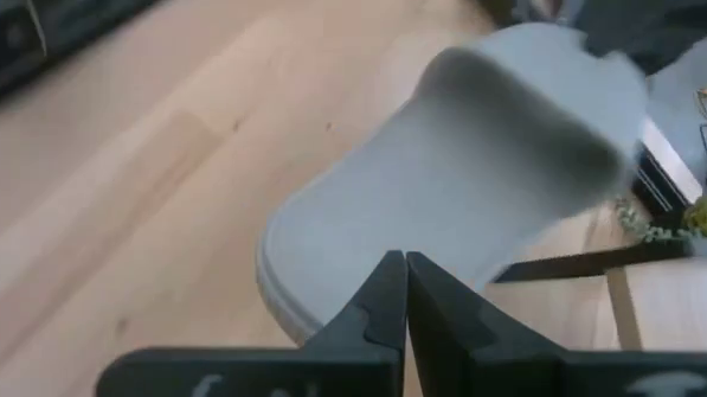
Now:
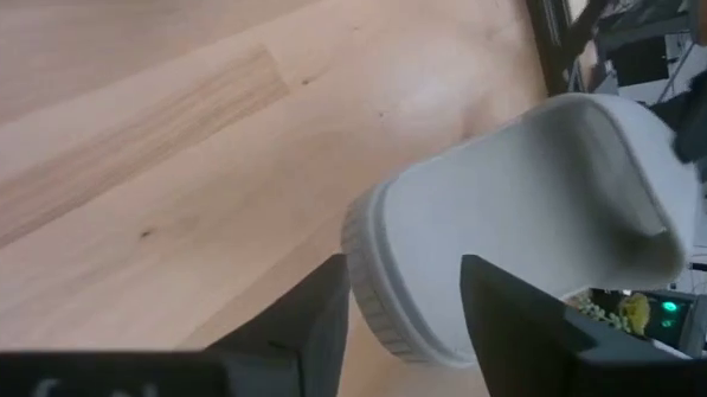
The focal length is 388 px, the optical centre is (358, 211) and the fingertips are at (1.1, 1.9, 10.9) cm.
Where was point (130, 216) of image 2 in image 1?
[101, 312]
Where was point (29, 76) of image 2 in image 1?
out of view
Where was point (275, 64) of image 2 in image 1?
[200, 120]
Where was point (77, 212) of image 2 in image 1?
[51, 324]
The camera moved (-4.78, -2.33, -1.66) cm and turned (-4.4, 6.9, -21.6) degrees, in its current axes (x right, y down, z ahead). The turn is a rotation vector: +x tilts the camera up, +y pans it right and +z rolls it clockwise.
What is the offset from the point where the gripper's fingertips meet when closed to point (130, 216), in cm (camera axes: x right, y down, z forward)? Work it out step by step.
In image 1: (101, 312)
Lens distortion: small
Corrected for the turn = (101, 312) rotated by (4.4, -6.9, 21.6) degrees = (15, 170)
Shift in x = 15 - 130 = -115 px
Pixels from centre = 15 - 358 = -343 px
Depth = (focal length · move right - pixels from centre · move ahead) / shift = (388 · (-4.78) - (-343) · (-1.66)) / (-115) = (-1854.64 - 569.38) / (-115) = -2424.02 / (-115) = 21.1 cm
Right of the camera ≈ -12.6 cm
Down from the camera ≈ 0.3 cm
From the fingertips = (right, down, depth) - fingertips = (-12.6, 0.3, 21.1) - (1.1, 1.9, 10.9) = (-13.7, -1.6, 10.2) cm
Between the fingers? no
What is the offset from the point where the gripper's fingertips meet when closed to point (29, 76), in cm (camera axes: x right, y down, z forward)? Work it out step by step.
In image 1: out of view, so can't triangulate
Estimated depth ≈ 18.1 cm
Right of the camera ≈ -15.6 cm
Down from the camera ≈ -6.4 cm
From the fingertips = (right, down, depth) - fingertips = (-15.6, -6.4, 18.1) - (1.1, 1.9, 10.9) = (-16.7, -8.3, 7.2) cm
Between the fingers? no
